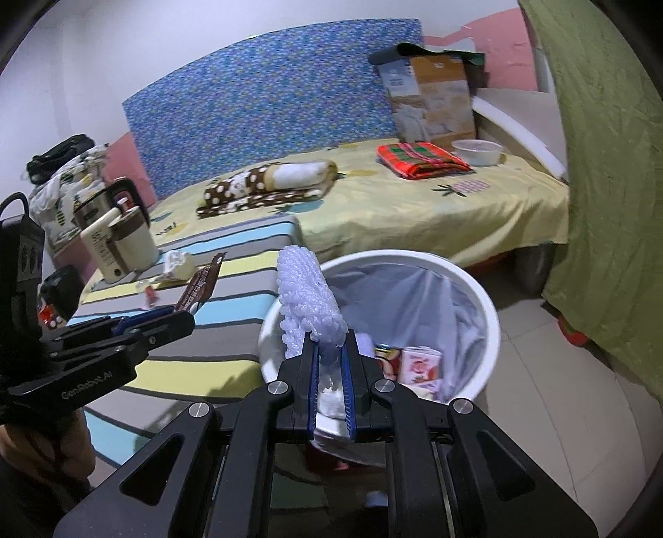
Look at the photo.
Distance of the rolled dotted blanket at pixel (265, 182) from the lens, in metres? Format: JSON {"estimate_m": 0.786}
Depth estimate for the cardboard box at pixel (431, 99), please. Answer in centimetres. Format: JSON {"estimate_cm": 85.5}
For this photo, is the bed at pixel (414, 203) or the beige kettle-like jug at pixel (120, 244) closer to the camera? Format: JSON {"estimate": "beige kettle-like jug"}
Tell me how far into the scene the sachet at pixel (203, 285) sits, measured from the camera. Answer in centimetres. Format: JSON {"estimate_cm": 18.7}
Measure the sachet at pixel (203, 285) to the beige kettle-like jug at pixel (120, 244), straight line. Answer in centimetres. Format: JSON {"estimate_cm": 41.5}
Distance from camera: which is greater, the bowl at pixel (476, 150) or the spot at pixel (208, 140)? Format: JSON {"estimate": "spot at pixel (208, 140)"}
